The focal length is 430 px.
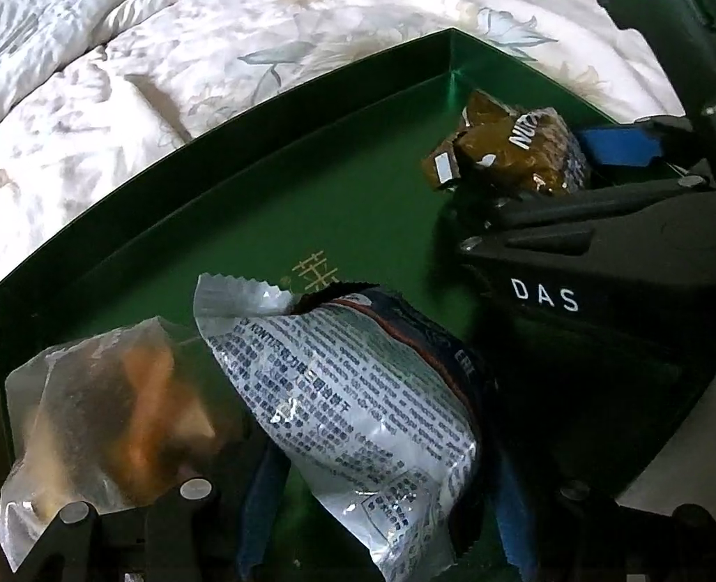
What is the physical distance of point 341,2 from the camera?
33.9cm

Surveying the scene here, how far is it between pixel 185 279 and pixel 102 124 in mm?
204

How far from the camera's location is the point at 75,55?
43.7 cm

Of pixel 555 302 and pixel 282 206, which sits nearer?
pixel 555 302

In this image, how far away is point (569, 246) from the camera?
9.3cm

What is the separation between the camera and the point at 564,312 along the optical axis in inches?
3.75

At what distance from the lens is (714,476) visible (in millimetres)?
102

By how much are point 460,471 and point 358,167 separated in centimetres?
15.6

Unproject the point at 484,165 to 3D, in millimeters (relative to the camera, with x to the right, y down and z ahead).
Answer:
(43, -44, 140)

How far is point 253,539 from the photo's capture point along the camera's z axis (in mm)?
72

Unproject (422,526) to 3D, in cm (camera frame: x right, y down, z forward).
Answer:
(1.3, 5.0, 8.1)

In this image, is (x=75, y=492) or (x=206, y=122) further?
(x=206, y=122)

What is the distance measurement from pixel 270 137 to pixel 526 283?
6.27 inches

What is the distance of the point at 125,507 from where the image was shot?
0.087 metres

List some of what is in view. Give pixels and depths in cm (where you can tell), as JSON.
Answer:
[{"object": "clear packet", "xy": [109, 419]}, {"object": "green tray", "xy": [213, 217], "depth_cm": 19.9}, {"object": "silver-and-blue snack bag", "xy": [353, 419], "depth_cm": 8.6}]

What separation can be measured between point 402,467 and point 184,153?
0.571 feet

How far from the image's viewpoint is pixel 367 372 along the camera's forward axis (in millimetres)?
88

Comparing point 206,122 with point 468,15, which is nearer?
point 206,122
